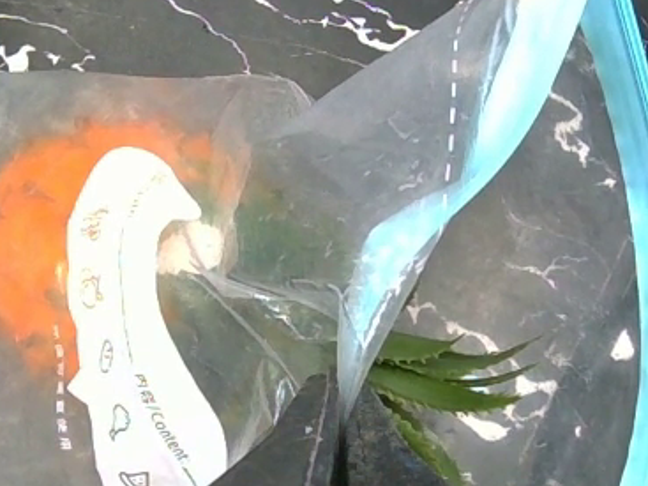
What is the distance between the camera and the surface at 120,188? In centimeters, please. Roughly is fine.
About 31 centimeters from the camera.
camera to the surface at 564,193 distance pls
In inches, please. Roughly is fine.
Estimated at 14 inches.
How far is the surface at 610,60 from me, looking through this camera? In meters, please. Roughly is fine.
About 0.19 meters.
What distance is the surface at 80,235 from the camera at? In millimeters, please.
It's 309 millimeters away.
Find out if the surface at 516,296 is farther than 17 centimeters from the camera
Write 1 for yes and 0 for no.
1
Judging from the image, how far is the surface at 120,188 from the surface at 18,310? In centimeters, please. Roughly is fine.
My estimate is 6 centimeters.
